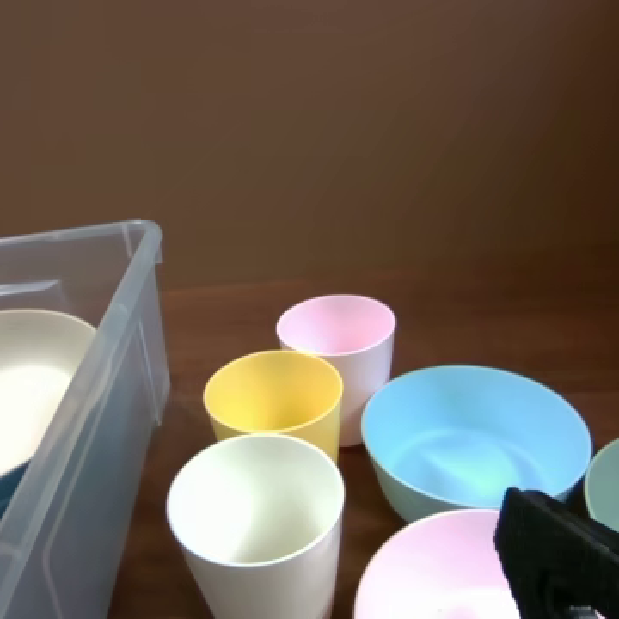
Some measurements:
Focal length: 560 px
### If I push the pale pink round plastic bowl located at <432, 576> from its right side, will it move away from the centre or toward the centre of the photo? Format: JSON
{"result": "toward the centre"}

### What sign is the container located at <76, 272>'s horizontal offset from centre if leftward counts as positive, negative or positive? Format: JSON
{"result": "positive"}

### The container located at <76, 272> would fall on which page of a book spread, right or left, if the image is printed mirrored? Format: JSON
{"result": "right"}

